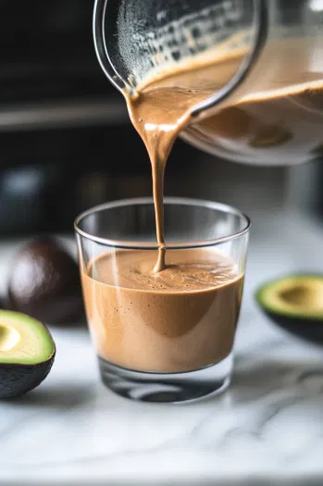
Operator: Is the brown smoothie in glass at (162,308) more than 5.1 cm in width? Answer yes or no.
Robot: Yes
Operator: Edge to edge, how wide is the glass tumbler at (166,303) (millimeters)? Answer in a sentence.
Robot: Measured across, the glass tumbler at (166,303) comes to 78 mm.
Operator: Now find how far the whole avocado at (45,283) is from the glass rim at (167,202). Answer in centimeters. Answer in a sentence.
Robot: From the glass rim at (167,202) to the whole avocado at (45,283) it is 8.4 cm.
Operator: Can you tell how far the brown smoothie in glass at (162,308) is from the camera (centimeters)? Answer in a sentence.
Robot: In camera coordinates, the brown smoothie in glass at (162,308) has a depth of 51.0 cm.
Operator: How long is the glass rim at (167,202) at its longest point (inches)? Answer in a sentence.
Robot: The maximum extent of the glass rim at (167,202) is roughly 3.7 in.
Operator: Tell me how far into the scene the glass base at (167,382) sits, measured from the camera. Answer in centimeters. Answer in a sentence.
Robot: From the lens, the glass base at (167,382) is about 52.4 cm away.
